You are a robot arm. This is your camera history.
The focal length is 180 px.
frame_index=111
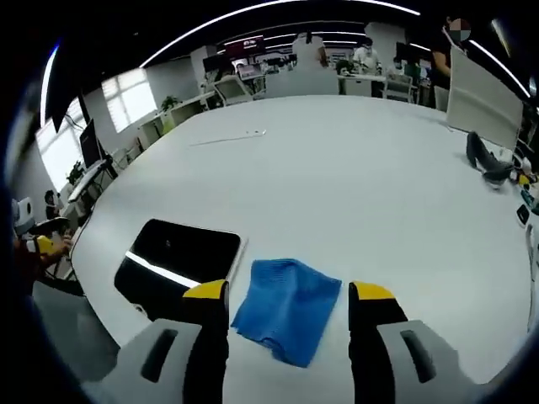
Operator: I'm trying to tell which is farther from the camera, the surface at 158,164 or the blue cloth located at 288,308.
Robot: the surface at 158,164
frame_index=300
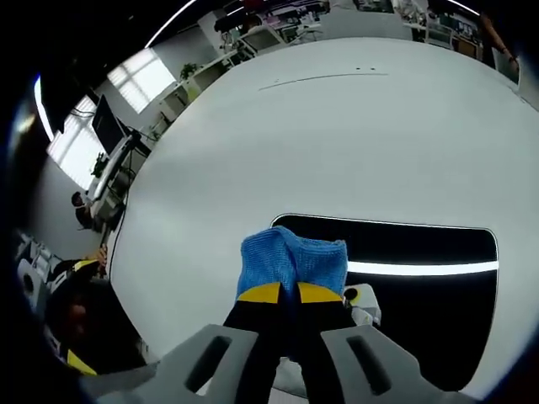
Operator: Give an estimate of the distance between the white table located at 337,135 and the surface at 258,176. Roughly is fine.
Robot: 4 inches
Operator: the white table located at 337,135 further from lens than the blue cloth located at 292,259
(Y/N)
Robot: Y
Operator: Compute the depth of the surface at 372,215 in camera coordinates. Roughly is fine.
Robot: 5 inches
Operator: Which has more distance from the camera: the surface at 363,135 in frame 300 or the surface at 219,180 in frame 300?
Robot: the surface at 219,180 in frame 300
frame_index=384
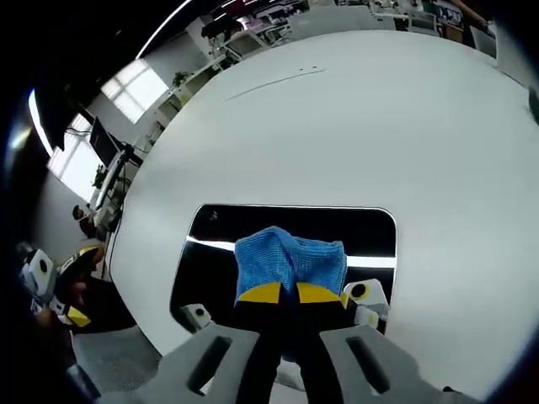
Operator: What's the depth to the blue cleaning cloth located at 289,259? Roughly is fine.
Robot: 4 inches
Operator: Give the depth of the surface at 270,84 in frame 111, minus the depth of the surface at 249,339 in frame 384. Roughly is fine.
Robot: 34 inches
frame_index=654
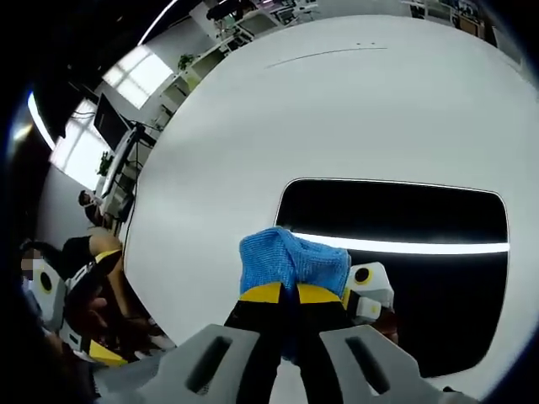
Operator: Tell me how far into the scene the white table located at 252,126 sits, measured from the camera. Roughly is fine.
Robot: 10 inches
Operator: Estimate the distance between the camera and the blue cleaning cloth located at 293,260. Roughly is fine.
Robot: 4 inches
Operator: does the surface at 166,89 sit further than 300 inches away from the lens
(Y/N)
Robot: N
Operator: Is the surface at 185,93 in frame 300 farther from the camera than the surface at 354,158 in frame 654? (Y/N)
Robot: Y
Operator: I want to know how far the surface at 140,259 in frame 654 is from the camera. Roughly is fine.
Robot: 11 inches
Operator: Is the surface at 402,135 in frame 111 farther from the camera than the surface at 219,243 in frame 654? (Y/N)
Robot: Y
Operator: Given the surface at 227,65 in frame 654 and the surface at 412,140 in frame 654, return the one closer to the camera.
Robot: the surface at 412,140 in frame 654
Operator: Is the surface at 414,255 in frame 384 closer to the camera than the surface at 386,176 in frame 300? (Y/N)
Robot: Y
